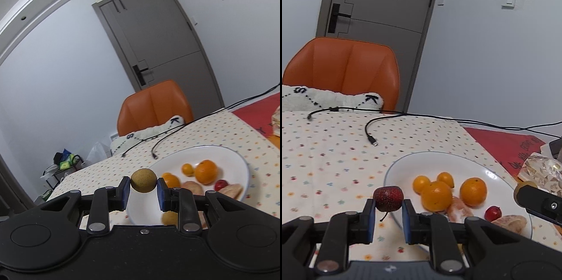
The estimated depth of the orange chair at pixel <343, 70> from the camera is 78 centimeters.
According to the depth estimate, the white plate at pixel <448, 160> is 33 centimeters from the camera.
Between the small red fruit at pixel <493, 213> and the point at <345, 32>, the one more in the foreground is the small red fruit at pixel <493, 213>.
